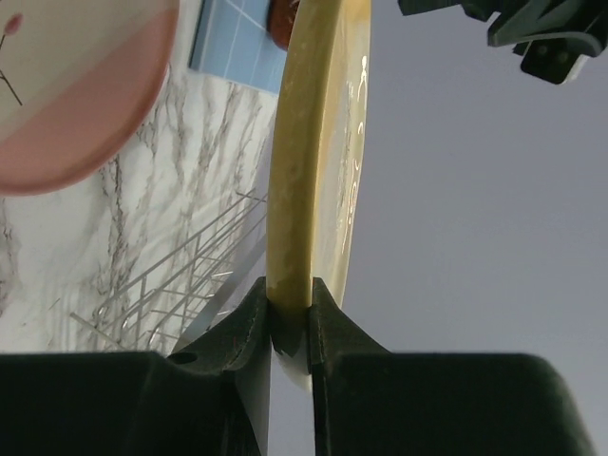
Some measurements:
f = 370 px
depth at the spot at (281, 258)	107 mm
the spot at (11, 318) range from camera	253 mm
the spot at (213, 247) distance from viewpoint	612 mm
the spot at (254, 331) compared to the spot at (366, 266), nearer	the spot at (254, 331)
